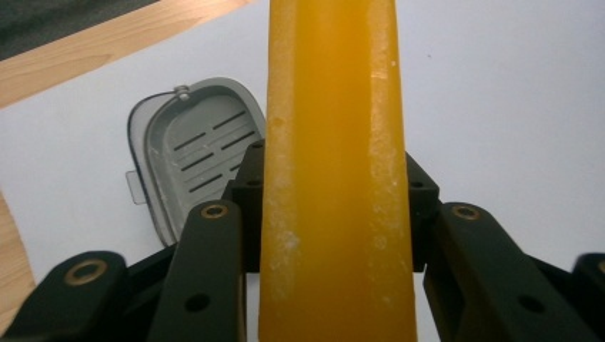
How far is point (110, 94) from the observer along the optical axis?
252 millimetres

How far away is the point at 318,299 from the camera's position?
2.71 inches

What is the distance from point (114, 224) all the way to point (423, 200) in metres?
0.222

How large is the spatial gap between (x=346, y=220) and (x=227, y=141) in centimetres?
15.1

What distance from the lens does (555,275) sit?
0.067 metres

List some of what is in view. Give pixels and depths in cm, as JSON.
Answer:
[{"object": "bar", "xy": [336, 171], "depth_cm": 7.4}]

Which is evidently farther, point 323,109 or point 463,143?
point 463,143

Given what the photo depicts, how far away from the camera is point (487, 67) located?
28.1cm

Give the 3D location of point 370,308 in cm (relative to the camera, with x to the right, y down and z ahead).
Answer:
(1.5, 3.0, 6.8)

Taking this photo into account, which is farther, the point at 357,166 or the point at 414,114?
the point at 414,114

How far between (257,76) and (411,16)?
16.0cm

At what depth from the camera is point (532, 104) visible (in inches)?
10.74

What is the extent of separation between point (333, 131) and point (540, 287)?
51 millimetres

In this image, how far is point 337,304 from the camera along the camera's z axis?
69 millimetres

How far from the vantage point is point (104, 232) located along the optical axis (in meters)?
0.221

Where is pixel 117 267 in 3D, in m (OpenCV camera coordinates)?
(-0.036, 0.019, 0.060)

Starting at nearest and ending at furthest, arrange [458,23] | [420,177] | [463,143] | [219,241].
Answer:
[219,241], [420,177], [463,143], [458,23]

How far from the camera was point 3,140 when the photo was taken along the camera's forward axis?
23.6cm
